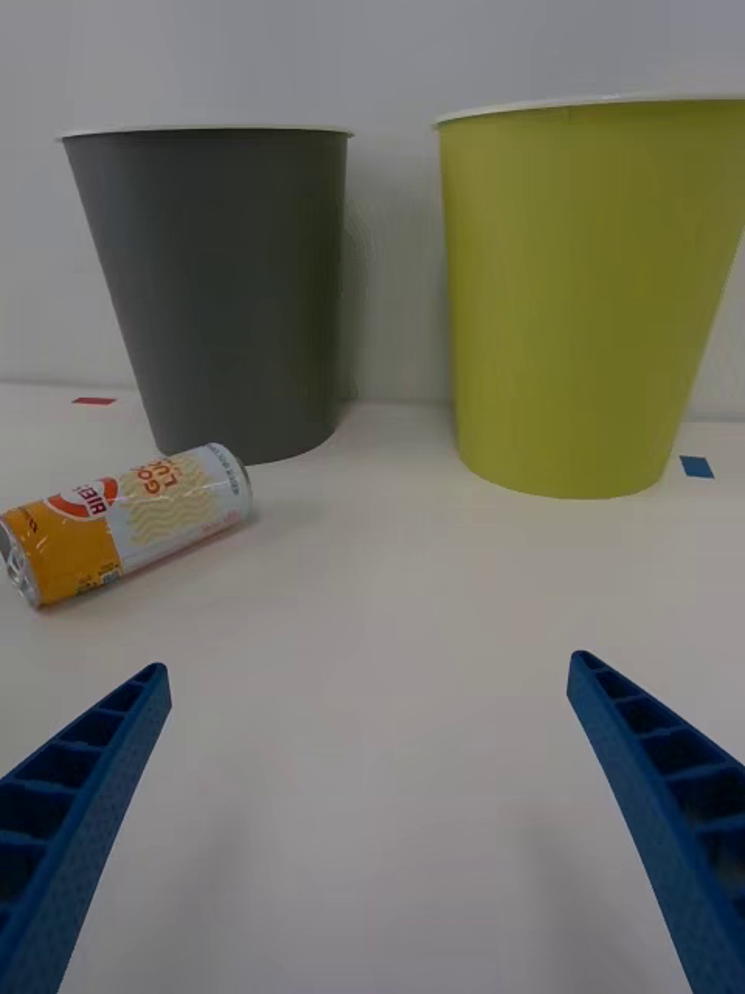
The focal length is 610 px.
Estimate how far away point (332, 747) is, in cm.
23.7
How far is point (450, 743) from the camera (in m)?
0.24
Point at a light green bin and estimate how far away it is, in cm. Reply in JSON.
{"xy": [587, 292], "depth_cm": 34.3}
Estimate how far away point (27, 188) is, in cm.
57.0
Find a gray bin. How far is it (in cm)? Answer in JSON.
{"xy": [214, 291], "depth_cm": 40.5}
